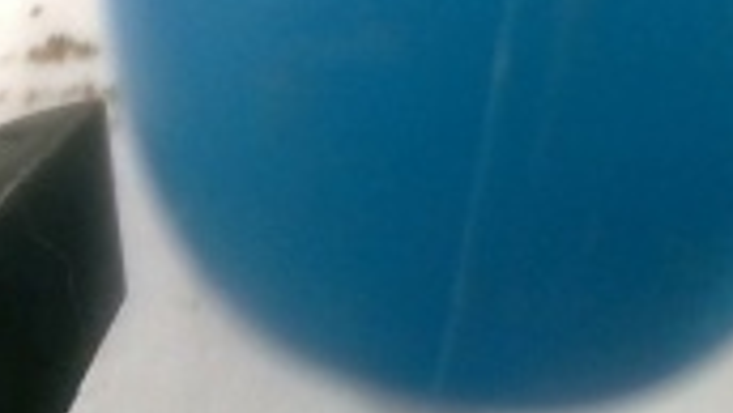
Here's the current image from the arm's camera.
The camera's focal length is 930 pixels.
Prompt: delta depth pixel (223, 406) vs pixel (36, 176)?
Response: 11.2 centimetres

Prompt: How far do you reckon pixel (36, 176) is from pixel (117, 393)?
Response: 12.3 centimetres

Prompt: I'm checking: pixel (117, 368) further than 9.1 centimetres from the camera?
Response: yes

Prompt: what is distance of pixel (117, 393) to the camera
Response: 20.0 centimetres

Prompt: Range to pixel (78, 70)?
Response: 21.3 centimetres

Prompt: Next, the distance between pixel (117, 368) and pixel (223, 406).
Response: 2.4 centimetres

